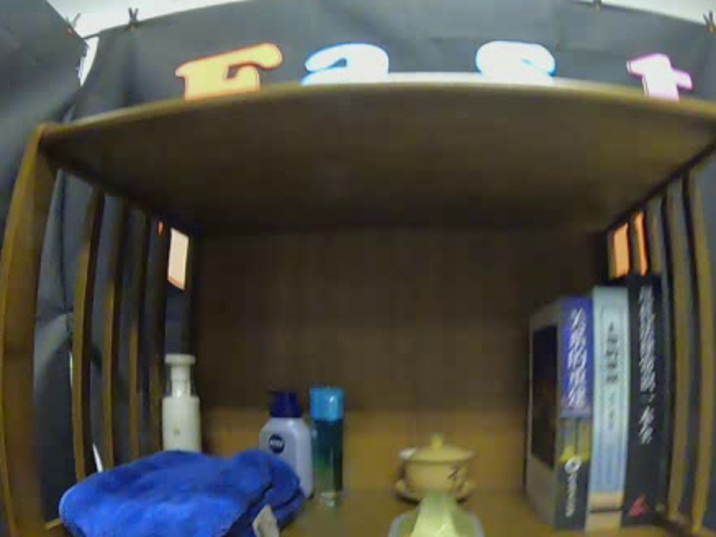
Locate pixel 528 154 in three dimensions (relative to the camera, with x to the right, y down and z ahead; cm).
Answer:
(14.8, -12.4, 46.0)

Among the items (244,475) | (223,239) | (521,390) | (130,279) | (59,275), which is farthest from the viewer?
(59,275)

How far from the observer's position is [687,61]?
1339 mm

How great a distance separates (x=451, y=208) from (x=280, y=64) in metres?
1.016

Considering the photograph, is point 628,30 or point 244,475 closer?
point 244,475

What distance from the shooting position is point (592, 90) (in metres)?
0.351

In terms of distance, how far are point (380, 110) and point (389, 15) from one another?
1302mm

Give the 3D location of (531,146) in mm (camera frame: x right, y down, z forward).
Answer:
(145, -128, 441)

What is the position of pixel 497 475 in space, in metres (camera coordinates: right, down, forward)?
(0.178, 0.299, 0.621)

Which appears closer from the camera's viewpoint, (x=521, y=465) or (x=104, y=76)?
(x=521, y=465)

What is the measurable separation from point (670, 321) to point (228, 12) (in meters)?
1.680

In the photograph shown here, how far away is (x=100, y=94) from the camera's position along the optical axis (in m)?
1.458

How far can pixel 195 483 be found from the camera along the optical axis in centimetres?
41.0

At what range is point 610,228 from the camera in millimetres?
648

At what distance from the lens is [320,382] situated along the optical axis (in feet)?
2.245

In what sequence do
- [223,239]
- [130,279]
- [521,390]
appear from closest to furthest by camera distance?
[130,279], [521,390], [223,239]

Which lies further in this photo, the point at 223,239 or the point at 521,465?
the point at 223,239

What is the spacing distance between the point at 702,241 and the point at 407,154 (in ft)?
0.933

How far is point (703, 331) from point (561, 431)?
0.566 feet

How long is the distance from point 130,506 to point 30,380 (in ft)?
0.479

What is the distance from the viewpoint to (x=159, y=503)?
0.372m

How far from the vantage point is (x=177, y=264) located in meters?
0.698

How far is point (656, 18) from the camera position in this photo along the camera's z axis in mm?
1432
